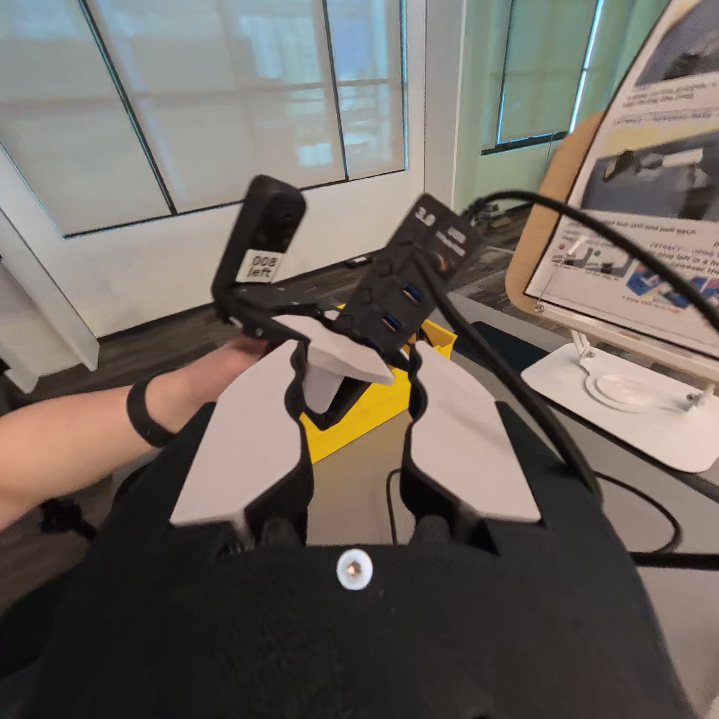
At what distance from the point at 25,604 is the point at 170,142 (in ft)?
8.799

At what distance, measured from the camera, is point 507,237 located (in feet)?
11.020

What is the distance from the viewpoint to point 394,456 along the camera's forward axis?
0.404 metres

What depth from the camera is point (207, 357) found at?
0.244m

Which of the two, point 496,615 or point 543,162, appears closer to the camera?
point 496,615

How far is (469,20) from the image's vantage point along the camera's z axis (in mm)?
2540

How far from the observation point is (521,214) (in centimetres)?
408.8

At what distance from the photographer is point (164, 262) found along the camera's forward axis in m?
2.359

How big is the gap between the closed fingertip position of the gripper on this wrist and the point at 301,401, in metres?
0.048

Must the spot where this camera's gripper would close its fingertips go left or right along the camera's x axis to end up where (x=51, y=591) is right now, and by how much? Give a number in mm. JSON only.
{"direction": "left", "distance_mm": 426}

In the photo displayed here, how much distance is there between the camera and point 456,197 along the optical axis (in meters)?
3.313

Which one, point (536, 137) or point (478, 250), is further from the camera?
point (536, 137)

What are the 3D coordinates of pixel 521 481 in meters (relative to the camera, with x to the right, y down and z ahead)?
(0.037, 0.028, 0.069)

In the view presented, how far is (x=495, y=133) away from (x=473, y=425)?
15.496 feet

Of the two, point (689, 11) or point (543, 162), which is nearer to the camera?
point (689, 11)

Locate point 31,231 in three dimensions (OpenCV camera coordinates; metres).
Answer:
(-2.086, -0.816, 1.919)

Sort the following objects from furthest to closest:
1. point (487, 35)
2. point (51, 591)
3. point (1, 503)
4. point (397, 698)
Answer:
point (487, 35)
point (51, 591)
point (1, 503)
point (397, 698)

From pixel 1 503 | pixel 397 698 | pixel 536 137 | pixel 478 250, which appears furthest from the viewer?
pixel 536 137

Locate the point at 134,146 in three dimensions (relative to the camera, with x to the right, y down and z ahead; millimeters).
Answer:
(-1519, -1435, 2037)

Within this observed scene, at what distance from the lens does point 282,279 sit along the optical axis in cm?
293.4

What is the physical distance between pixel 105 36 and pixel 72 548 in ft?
8.936

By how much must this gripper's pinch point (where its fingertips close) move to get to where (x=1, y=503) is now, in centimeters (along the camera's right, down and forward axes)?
(-31.0, 13.2, 11.7)

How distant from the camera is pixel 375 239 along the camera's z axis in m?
3.274

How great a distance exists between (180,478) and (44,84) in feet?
9.583

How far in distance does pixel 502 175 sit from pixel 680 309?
14.779ft

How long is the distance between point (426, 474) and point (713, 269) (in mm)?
393

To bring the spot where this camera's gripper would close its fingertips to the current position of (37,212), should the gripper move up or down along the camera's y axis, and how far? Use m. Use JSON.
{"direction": "up", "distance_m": 0.916}
